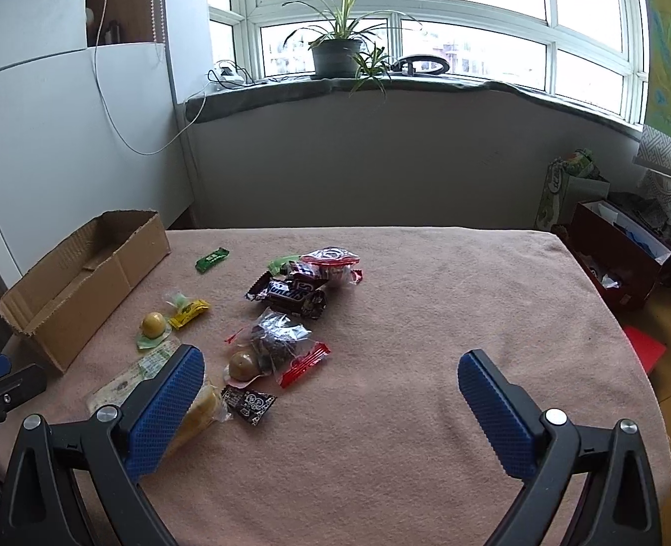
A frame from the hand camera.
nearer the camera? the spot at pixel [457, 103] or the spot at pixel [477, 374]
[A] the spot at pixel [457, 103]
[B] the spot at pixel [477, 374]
B
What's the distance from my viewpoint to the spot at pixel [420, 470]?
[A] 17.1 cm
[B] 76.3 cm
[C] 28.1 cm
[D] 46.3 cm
A
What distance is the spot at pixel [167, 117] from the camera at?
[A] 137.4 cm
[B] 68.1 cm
B
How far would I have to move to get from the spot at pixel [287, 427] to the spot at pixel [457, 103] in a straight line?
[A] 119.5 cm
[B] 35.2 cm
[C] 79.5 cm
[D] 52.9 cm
C
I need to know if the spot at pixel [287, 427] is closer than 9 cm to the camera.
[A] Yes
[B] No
B
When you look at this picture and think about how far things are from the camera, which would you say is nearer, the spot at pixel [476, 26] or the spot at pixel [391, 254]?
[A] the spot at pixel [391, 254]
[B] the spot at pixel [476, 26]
A
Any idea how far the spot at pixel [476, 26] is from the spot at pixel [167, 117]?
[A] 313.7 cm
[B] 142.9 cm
B
